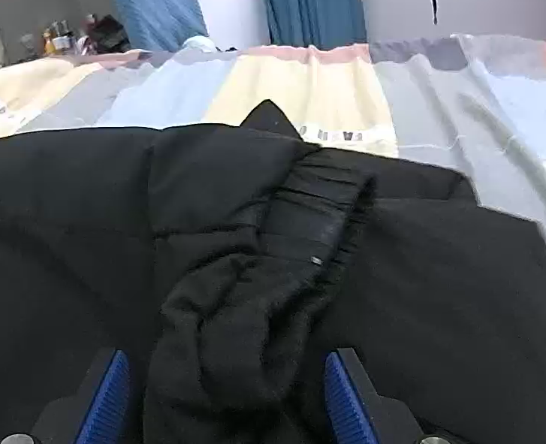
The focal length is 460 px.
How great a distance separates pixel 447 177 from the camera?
0.290 metres

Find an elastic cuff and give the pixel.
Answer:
(321,203)

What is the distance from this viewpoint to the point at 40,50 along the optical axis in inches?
47.02

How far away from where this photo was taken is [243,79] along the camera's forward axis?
637mm

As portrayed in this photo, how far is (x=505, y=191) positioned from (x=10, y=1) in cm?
127.8

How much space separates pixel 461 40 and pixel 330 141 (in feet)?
1.274

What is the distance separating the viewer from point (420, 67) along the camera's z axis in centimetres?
58.7

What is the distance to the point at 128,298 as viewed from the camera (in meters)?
0.132

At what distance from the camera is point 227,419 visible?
0.347 ft

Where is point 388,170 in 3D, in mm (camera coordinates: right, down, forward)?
(77, -34, 298)

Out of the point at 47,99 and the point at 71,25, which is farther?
the point at 71,25

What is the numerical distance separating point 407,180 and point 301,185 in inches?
6.52

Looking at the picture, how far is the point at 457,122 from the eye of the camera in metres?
0.459

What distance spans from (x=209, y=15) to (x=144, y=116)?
0.921 metres

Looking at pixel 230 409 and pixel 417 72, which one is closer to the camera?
pixel 230 409

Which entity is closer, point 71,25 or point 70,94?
point 70,94

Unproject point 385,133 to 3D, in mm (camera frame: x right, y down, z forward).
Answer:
(118, -92, 467)

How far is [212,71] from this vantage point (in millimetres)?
682
